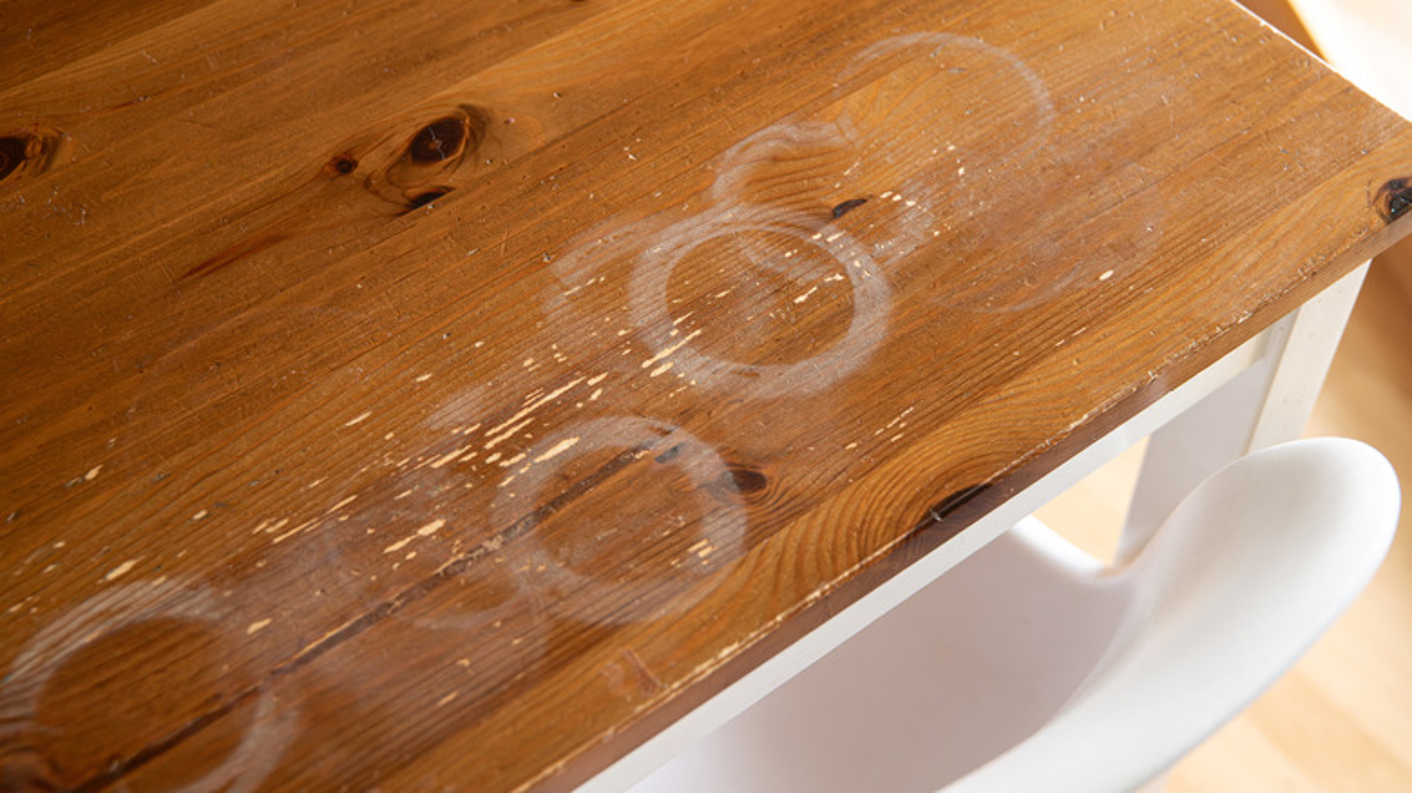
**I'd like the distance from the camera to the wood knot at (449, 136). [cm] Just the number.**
60.2

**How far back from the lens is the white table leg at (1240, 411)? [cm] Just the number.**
64.4

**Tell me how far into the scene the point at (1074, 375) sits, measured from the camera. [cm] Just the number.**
53.8

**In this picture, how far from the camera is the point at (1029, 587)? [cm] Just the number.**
64.8

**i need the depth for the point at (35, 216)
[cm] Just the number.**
59.3

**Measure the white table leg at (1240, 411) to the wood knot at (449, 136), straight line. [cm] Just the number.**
27.8

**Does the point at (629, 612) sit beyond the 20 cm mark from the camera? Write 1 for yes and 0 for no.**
1

